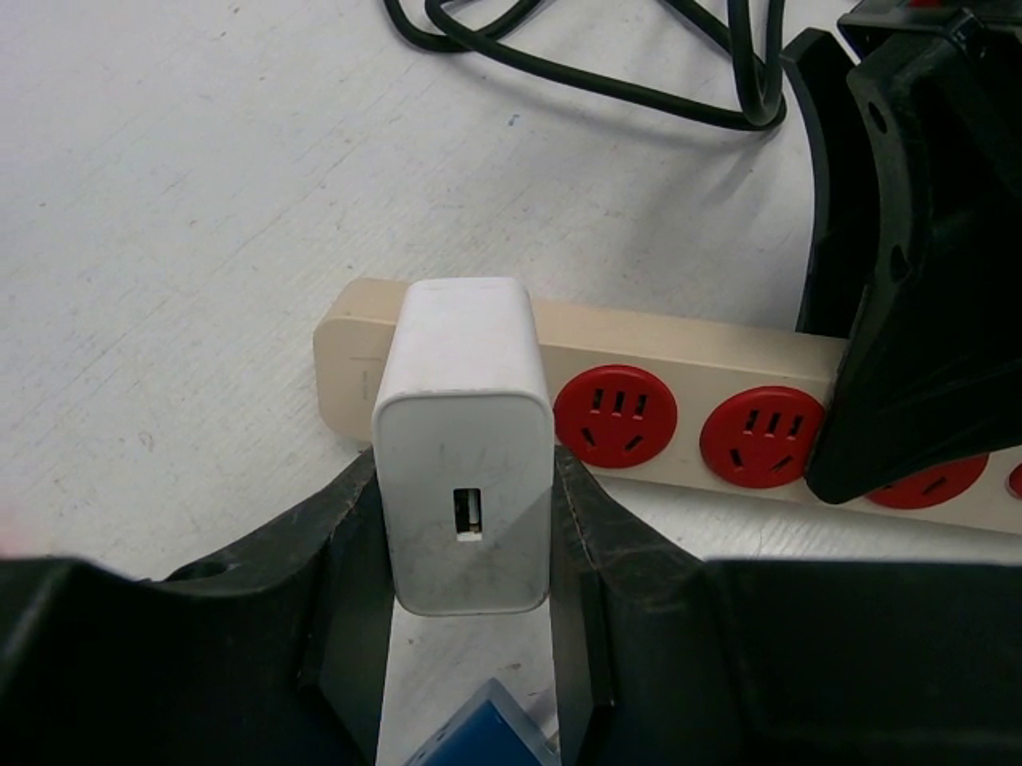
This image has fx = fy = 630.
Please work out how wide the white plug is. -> About 31 mm
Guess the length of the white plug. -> About 72 mm
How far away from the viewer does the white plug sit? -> About 108 mm
